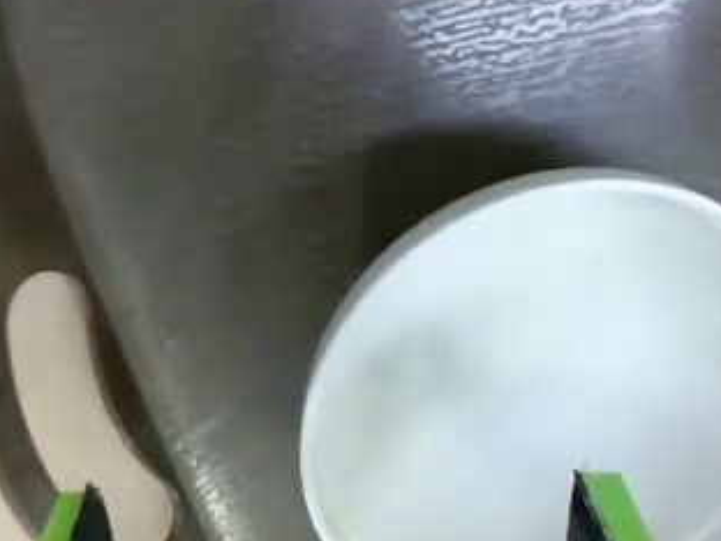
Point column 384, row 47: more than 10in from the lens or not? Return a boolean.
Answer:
False
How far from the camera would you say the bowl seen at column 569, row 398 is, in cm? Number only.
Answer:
21.1
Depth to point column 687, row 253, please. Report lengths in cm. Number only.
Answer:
18.3
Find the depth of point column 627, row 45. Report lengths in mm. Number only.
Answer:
192
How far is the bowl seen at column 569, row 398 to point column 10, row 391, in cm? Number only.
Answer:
14.0
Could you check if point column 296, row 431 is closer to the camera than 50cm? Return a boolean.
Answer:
True
